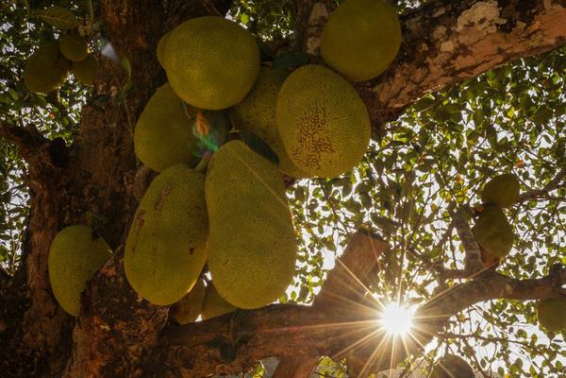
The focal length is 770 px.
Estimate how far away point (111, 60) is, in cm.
287.3
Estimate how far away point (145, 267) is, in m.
2.019
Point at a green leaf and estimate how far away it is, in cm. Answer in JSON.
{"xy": [58, 18], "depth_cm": 247.1}
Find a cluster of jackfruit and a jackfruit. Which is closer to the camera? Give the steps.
Cluster of jackfruit: pixel (496, 218), depth ≈ 343.8 cm
Jackfruit: pixel (248, 228), depth ≈ 196.0 cm
Compare the depths: 196.0 < 343.8
Closer to the camera: jackfruit
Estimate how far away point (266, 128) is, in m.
2.267
